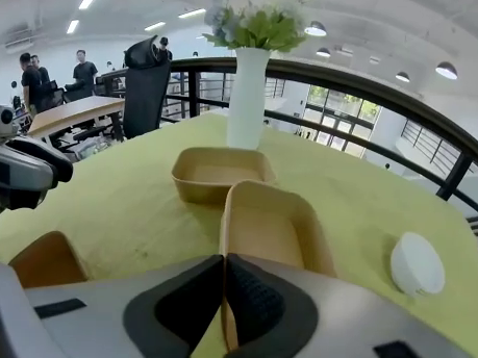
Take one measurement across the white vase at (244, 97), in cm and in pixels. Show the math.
True span ≈ 8.3 cm
Opposite edges: (230, 96), (265, 100)
Span in pixels = sqrt((265 - 230)^2 + (100 - 96)^2) = 35 px
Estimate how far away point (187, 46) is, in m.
4.25
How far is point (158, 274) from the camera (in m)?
0.07
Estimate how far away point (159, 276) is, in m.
0.07
